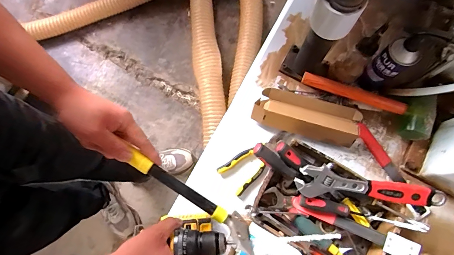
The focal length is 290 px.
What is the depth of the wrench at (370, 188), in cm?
61.2
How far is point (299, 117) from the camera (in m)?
0.678
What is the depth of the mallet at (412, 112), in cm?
69.2
